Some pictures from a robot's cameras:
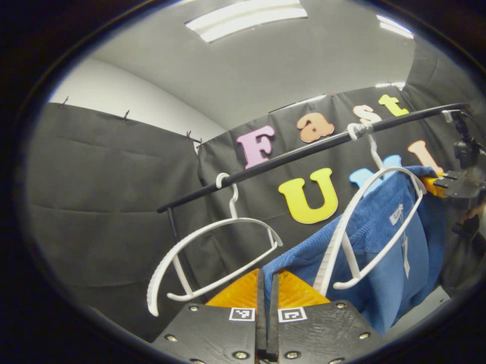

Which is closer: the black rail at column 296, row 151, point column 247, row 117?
The black rail at column 296, row 151
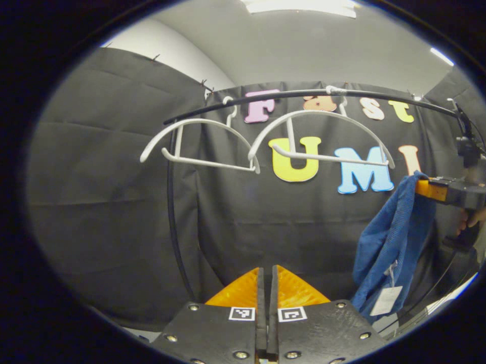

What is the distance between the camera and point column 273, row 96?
Approximately 31 cm
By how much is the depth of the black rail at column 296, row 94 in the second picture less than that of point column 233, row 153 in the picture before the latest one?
84 cm
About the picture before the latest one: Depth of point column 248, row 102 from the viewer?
Approximately 237 cm
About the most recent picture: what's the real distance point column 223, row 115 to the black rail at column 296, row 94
Approximately 92 cm
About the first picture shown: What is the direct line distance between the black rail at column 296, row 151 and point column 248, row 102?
Approximately 258 cm
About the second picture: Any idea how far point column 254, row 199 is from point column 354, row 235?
Approximately 61 cm
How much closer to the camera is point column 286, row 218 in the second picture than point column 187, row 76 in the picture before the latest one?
79 cm
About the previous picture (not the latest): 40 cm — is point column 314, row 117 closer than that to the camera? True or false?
False
